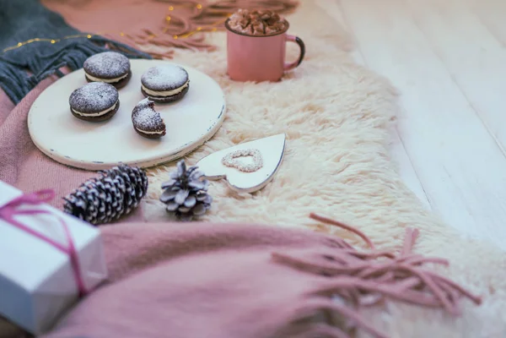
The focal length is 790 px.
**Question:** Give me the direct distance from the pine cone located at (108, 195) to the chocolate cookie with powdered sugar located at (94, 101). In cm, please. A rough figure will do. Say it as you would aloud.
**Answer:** eighteen centimetres

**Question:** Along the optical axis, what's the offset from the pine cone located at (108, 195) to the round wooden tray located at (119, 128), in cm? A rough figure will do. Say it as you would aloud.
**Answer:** fourteen centimetres

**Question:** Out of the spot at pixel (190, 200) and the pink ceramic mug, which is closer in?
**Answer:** the spot at pixel (190, 200)

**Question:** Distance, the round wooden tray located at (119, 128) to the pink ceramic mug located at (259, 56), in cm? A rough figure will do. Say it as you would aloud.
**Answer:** twenty-four centimetres

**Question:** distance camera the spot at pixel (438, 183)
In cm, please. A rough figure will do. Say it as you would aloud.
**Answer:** ninety-nine centimetres

